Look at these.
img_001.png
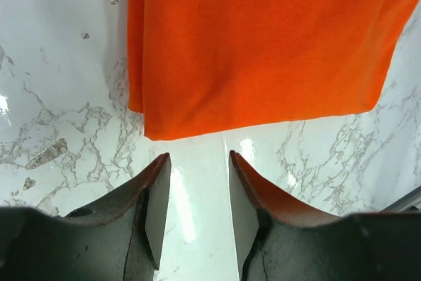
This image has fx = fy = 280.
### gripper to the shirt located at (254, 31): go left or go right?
right

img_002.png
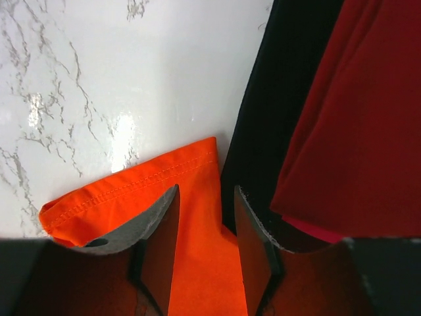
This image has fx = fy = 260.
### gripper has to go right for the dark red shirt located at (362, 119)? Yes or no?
yes

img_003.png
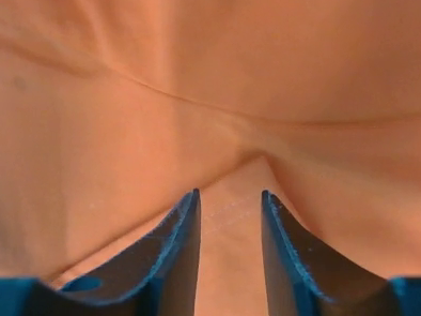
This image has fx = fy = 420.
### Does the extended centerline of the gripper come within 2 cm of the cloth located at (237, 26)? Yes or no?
no

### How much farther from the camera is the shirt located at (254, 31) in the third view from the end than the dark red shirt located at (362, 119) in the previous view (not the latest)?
4.4 cm

